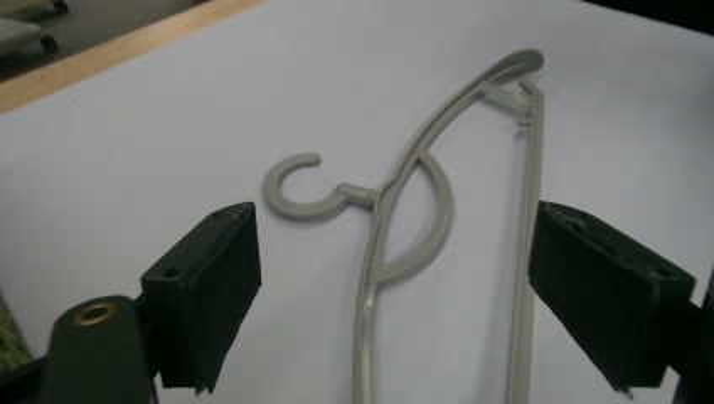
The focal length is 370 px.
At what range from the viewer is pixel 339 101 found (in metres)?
0.328

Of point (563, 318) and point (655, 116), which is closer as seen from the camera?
point (563, 318)

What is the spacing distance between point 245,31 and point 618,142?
15.03 inches

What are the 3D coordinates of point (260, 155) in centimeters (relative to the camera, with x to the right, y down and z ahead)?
(-7.6, -3.6, 28.6)

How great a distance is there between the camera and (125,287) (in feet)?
0.717

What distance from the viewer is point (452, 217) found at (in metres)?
0.250

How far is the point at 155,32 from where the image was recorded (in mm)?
426

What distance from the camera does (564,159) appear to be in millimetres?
284

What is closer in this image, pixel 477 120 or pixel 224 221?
pixel 224 221

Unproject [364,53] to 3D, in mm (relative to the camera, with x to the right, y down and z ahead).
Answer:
(7, -154, 377)

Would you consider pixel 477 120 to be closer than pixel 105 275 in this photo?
No

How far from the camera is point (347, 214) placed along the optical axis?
0.252m

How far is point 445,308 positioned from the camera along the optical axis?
21.1cm

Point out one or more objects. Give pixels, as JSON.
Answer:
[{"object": "hanger", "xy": [404, 244]}]

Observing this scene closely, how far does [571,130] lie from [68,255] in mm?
384

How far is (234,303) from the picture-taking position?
0.267ft

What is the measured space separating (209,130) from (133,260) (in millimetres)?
123
